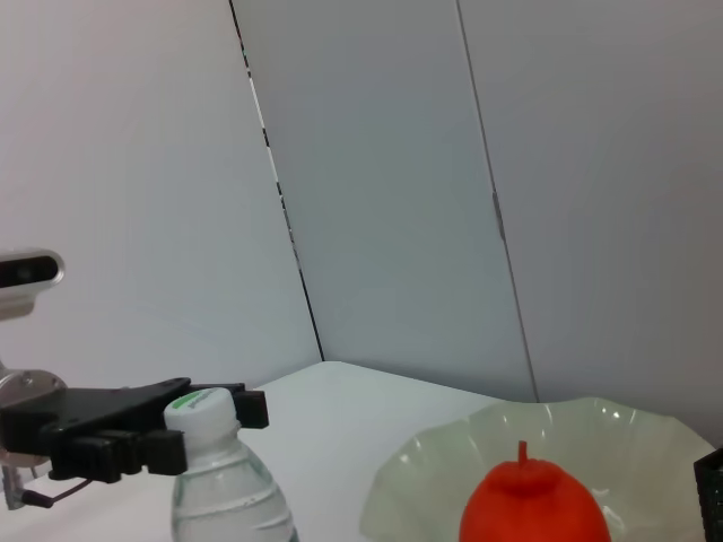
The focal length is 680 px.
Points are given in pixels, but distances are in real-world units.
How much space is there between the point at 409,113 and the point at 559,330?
0.270 m

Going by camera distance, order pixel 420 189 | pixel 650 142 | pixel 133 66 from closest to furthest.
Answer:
pixel 650 142
pixel 420 189
pixel 133 66

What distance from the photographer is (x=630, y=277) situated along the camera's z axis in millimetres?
567

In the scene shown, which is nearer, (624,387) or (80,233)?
(624,387)

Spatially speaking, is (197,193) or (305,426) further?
(197,193)

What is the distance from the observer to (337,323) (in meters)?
0.961

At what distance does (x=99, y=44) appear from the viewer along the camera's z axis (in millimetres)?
832

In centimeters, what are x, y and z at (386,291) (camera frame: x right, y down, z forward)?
(2.2, 2.4, 84.5)

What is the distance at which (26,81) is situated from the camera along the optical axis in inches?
31.00

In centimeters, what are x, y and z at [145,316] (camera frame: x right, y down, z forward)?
(-28.3, 5.6, 86.8)

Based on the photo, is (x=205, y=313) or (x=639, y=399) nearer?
(x=639, y=399)

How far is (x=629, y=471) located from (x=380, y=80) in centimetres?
46.6

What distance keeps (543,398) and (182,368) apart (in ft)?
1.537

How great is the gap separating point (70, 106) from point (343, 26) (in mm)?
338

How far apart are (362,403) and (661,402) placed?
0.334 m

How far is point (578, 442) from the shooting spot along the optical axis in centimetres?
50.1

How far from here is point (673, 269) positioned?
1.756 feet

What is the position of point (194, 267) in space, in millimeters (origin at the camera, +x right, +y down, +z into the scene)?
(-230, -7, 903)

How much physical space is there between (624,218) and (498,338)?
20.7 centimetres

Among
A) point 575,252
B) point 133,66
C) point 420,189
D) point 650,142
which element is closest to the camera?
point 650,142

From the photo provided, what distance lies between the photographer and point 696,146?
492 millimetres

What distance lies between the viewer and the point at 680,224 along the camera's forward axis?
0.519 meters

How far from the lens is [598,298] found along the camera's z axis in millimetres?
600
